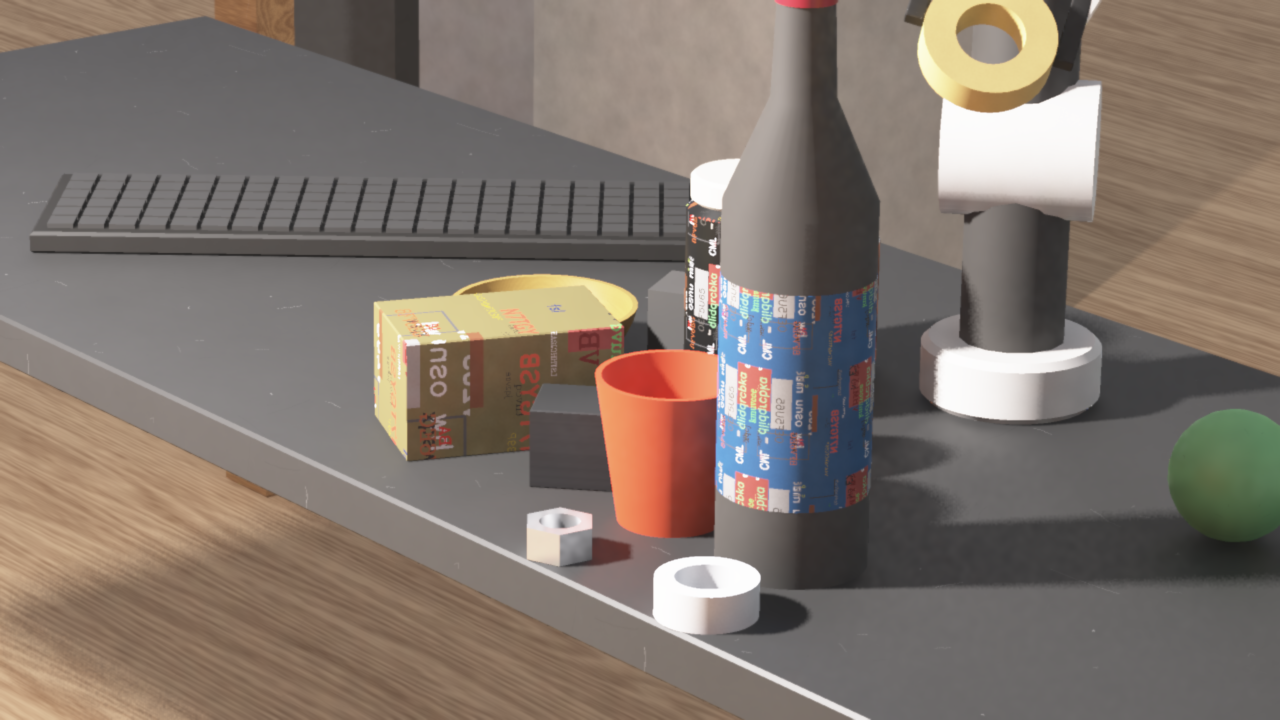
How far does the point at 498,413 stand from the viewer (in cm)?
200.7

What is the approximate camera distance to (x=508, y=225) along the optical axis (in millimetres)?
2356

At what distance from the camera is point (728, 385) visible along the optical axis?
1.828 meters

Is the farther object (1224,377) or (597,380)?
(1224,377)

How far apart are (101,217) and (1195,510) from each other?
78.4cm

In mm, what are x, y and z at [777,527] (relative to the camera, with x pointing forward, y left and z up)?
(1832, -66, -81)

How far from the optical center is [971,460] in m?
2.014

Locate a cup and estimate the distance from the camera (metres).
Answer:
[661, 440], 1.878 metres

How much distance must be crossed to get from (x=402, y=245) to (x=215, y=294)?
0.130 metres

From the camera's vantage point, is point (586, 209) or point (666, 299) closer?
point (666, 299)

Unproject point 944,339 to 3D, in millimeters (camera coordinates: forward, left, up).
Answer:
(2094, -168, 11)

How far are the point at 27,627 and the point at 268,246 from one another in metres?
1.343

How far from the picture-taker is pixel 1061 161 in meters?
2.024

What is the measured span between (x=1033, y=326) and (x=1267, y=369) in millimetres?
2325

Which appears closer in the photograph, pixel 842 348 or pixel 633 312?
pixel 842 348

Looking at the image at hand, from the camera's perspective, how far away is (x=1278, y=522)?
1.889m

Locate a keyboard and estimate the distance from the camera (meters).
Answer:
[364,217], 2.358 meters

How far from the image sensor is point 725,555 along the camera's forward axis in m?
1.856

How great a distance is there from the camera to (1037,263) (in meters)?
2.057
